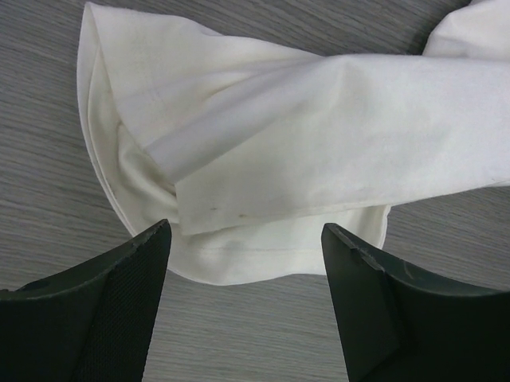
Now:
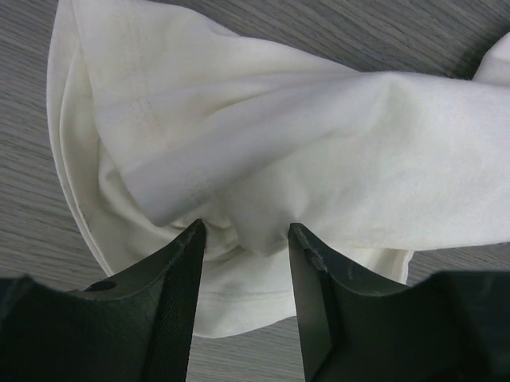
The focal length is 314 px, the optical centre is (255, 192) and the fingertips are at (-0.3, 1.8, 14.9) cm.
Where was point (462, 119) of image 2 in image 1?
[407, 87]
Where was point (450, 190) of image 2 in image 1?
[412, 146]
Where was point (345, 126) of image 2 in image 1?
[313, 100]
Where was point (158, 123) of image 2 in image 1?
[166, 108]
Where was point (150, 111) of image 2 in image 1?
[159, 99]
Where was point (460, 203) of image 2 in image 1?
[422, 156]
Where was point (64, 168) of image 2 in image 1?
[93, 148]
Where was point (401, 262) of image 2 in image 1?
[380, 215]
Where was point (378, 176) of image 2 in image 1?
[348, 141]
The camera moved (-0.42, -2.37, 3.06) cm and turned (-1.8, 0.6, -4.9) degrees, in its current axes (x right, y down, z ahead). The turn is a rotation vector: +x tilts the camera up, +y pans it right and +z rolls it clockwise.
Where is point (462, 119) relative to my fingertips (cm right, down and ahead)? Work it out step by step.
Match in image 1: (407, 87)
Lens distortion: small
Without the rotation = (407, 87) rotated by (1.8, -0.6, 4.9) degrees = (413, 90)
Shift in x = 413 - 462 = -49 px
Pixels from centre = 413 - 255 = 158 px
Depth = (focal length * move right - pixels from centre * move ahead) / shift = (314 * (-0.42) - 158 * 3.06) / (-49) = (-131.88 - 483.48) / (-49) = -615.36 / (-49) = 12.6 cm
Right of the camera = (x - centre x) * depth / focal length = (462 - 255) * 12.6 / 314 = 8.3 cm
Down from the camera = (y - centre y) * depth / focal length = (119 - 192) * 12.6 / 314 = -2.9 cm
Offset = (right, down, depth) - fingertips = (8.3, -2.9, 12.6) - (-0.3, 1.8, 14.9) = (8.6, -4.7, -2.3) cm
Between the fingers? no
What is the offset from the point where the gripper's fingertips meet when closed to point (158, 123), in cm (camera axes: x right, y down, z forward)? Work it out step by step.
Match in image 1: (166, 108)
Lens distortion: small
Without the rotation = (166, 108) rotated by (1.8, -0.6, 4.9) degrees = (170, 90)
Shift in y = 90 - 123 = -33 px
Pixels from centre = 90 - 192 = -102 px
Depth = (focal length * move down - pixels from centre * move ahead) / shift = (314 * (-2.37) - (-102) * 3.06) / (-33) = (-744.18 - (-312.12)) / (-33) = -432.06 / (-33) = 13.1 cm
Right of the camera = (x - centre x) * depth / focal length = (158 - 255) * 13.1 / 314 = -4.0 cm
Down from the camera = (y - centre y) * depth / focal length = (123 - 192) * 13.1 / 314 = -2.9 cm
Offset = (right, down, depth) - fingertips = (-4.0, -2.9, 13.1) - (-0.3, 1.8, 14.9) = (-3.7, -4.7, -1.8) cm
Between the fingers? no
